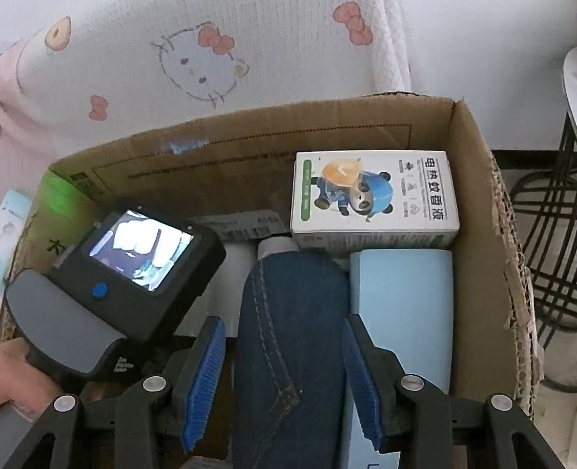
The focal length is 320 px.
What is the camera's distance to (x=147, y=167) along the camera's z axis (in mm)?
200

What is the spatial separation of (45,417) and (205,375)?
0.159 feet

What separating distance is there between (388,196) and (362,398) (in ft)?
0.340

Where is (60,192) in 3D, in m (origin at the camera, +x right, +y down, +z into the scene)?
(-0.182, -0.035, 0.203)

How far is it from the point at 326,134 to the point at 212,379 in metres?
0.141

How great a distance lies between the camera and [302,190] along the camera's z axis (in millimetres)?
165

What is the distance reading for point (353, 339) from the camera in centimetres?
9.7

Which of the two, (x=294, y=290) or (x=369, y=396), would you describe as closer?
(x=369, y=396)

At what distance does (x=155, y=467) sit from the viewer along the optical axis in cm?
4.7

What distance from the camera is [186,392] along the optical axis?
7.1cm

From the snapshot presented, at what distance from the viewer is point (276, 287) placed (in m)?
0.171

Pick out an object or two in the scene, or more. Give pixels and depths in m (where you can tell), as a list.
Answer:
- cardboard box (479, 161)
- Hello Kitty blanket (203, 22)
- white mosquito-liquid carton (374, 199): 0.156 m
- denim pouch (287, 380)
- tissue pack (0, 231)
- light blue LUCKY box (403, 304)

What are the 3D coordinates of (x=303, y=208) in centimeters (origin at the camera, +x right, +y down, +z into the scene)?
(0.8, -1.3, 16.1)

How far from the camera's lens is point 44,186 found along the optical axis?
0.190 metres

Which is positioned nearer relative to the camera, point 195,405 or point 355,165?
point 195,405

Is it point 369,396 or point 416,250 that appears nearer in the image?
point 369,396

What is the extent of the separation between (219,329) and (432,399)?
71 mm

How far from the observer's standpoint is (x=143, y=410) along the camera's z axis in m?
0.061
